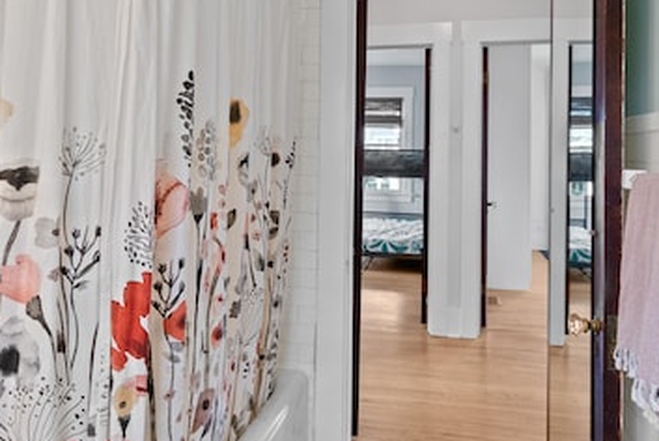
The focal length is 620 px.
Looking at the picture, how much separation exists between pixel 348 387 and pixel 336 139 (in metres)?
1.02

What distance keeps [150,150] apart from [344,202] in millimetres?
1300

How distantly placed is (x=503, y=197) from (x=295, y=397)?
3.76m

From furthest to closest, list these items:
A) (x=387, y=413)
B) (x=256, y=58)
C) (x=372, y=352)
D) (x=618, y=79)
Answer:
1. (x=372, y=352)
2. (x=387, y=413)
3. (x=256, y=58)
4. (x=618, y=79)

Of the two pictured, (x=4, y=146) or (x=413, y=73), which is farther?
(x=413, y=73)

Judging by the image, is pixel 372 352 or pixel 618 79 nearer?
pixel 618 79

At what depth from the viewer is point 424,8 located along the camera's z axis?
4.32 meters

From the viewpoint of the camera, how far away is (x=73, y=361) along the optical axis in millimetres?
1382

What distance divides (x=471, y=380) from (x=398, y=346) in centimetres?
71

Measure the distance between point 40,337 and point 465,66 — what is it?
367cm

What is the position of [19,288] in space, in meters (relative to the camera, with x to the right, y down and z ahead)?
(-0.66, 0.14, 1.31)

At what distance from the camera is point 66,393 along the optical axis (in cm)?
139

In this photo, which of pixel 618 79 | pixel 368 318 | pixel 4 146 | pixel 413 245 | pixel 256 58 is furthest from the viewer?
pixel 413 245

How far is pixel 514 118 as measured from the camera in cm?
555

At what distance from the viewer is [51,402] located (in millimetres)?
1351

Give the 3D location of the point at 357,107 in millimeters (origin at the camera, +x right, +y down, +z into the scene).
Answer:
(121, -505, 2732)

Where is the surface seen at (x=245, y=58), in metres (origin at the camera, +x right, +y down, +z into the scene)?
(-0.26, -0.49, 1.84)

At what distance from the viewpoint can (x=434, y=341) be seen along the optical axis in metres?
4.55

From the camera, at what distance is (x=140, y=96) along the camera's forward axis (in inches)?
50.2

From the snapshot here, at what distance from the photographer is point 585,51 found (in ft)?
6.21

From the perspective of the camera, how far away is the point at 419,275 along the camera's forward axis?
672cm

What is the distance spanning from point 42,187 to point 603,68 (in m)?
1.36

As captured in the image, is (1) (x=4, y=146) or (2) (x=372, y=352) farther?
(2) (x=372, y=352)
